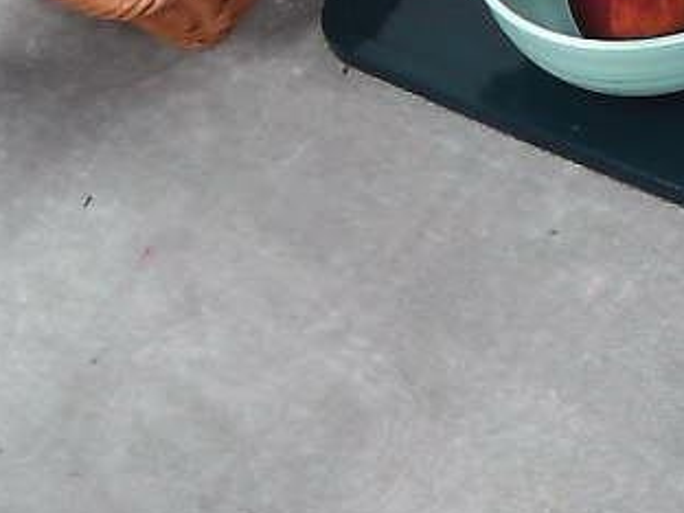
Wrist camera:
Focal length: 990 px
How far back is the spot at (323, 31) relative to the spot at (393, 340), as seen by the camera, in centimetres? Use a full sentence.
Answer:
The spot at (323, 31) is more remote from the camera than the spot at (393, 340) by 7.6 cm.
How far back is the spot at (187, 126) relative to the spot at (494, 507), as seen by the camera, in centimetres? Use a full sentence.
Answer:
The spot at (187, 126) is more remote from the camera than the spot at (494, 507) by 11.9 cm.
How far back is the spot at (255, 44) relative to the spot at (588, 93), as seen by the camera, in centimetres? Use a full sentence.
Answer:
The spot at (255, 44) is more remote from the camera than the spot at (588, 93) by 6.8 cm.
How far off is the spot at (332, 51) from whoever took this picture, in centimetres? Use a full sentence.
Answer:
The z-distance from the camera to the spot at (332, 51) is 42.1 cm.
